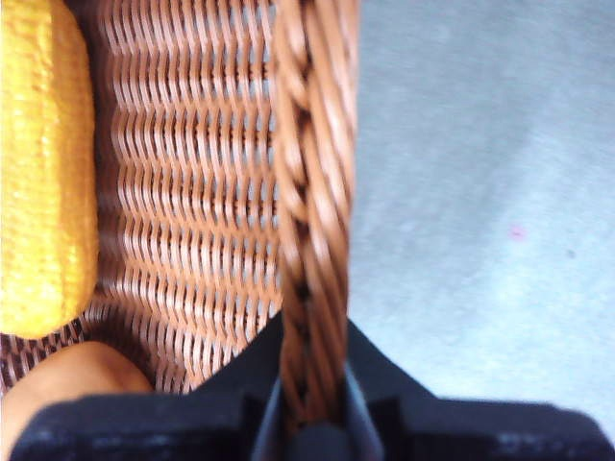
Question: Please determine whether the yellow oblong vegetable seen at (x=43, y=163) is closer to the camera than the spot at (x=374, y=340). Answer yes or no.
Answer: Yes.

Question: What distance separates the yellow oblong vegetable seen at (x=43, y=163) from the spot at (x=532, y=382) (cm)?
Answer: Roughly 32.4cm in a straight line.

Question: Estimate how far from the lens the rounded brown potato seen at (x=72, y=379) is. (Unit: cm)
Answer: Roughly 17.7cm from the viewpoint.

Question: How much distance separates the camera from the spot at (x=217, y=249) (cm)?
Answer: Its depth is about 17.9cm.

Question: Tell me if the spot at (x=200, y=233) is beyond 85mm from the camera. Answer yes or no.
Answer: Yes.

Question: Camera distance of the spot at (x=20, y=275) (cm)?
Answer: I'd say 17.7cm.

